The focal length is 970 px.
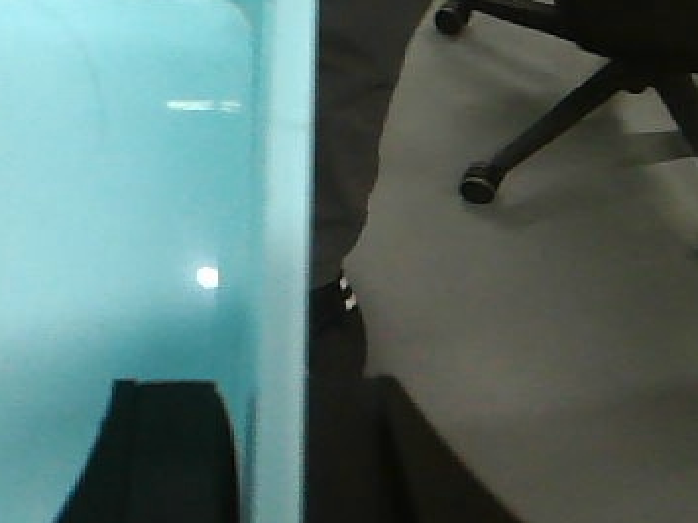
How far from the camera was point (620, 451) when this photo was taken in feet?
4.541

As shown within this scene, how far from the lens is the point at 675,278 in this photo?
60.95 inches

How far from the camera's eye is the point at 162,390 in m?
0.104

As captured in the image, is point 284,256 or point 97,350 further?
point 97,350

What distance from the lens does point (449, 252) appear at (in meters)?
1.413

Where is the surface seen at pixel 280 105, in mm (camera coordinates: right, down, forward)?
(-8, -17, 108)

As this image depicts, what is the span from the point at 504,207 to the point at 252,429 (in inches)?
56.62

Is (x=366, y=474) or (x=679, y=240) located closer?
(x=366, y=474)

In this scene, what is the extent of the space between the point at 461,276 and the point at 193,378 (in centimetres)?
117.8

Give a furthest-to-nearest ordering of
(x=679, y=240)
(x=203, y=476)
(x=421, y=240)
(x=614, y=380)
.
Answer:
(x=679, y=240), (x=421, y=240), (x=614, y=380), (x=203, y=476)

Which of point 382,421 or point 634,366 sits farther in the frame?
point 634,366

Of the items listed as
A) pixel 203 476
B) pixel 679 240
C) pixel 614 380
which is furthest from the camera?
pixel 679 240

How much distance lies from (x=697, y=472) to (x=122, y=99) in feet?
4.304

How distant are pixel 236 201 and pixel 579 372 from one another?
3.431ft

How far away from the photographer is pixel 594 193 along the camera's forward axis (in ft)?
5.149

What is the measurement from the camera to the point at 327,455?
0.307ft

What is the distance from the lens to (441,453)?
9.4 cm

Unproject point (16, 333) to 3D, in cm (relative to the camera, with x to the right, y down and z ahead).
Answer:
(-6.9, 1.5, 19.8)

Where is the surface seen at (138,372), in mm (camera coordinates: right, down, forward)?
(-45, 24, 206)

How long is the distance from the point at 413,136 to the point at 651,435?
0.578 m

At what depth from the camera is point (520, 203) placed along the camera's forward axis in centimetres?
152.4

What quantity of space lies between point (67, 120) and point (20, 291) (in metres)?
0.039

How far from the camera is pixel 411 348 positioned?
134.0 centimetres
